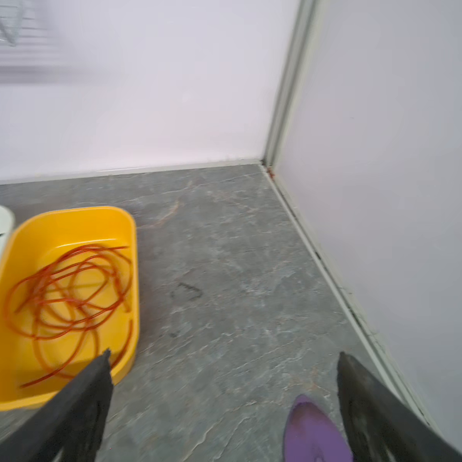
[request] Hey, is the yellow bin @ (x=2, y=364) within 74 cm of your fingertips right now?
[reply] yep
